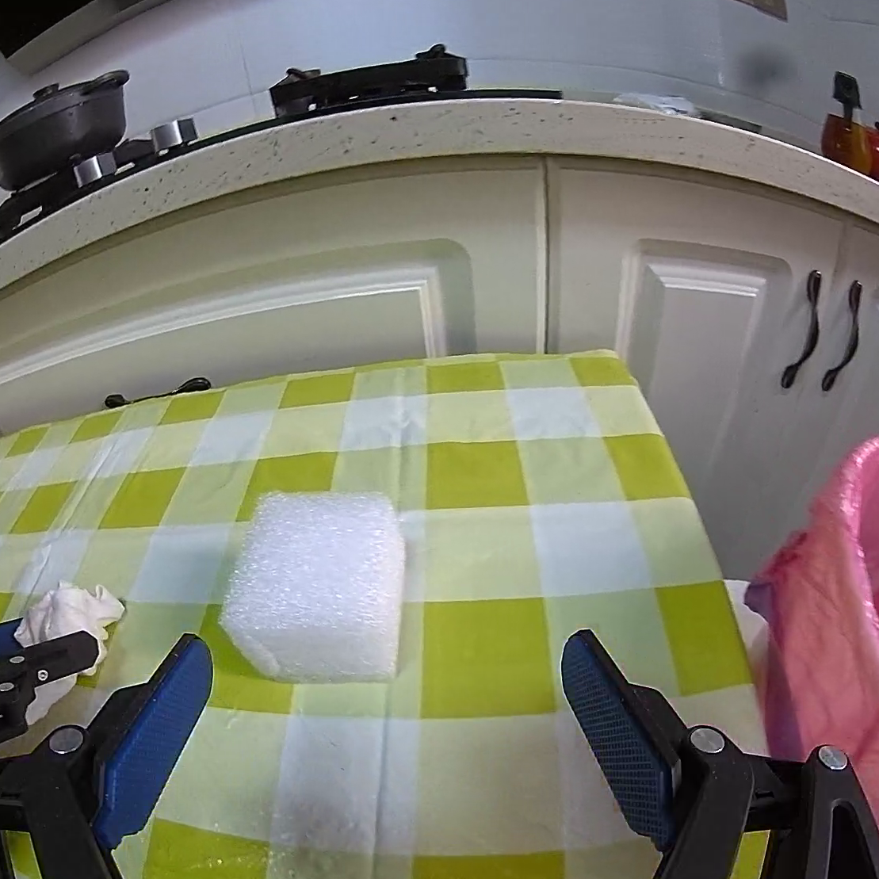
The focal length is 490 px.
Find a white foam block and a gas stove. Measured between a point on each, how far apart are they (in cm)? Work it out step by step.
White foam block: at (311, 609), depth ≈ 17.2 cm
Gas stove: at (325, 97), depth ≈ 37.8 cm
Difference in the image plane ≈ 48.0 cm
Depth difference = 37.8 − 17.2 = 20.6 cm
Total distance = √(difference in the image plane² + depth difference²) = √(48.0² + 20.6²) = 52.2 cm
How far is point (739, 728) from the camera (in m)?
0.15
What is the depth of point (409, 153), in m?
0.25
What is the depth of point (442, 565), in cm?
23.8
